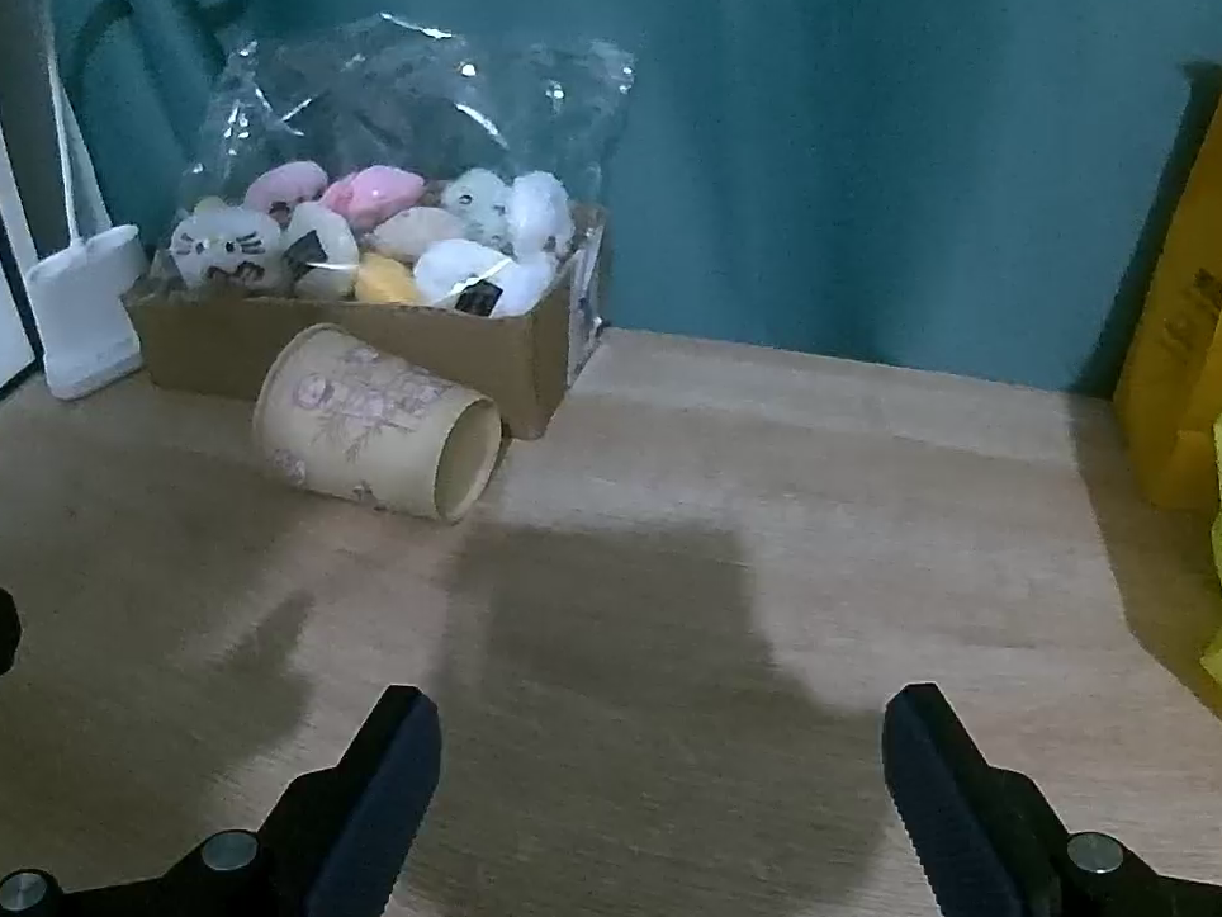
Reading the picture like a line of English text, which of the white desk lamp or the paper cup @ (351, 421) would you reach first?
the white desk lamp

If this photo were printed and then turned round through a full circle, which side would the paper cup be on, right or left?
left

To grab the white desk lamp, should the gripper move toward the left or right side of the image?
left

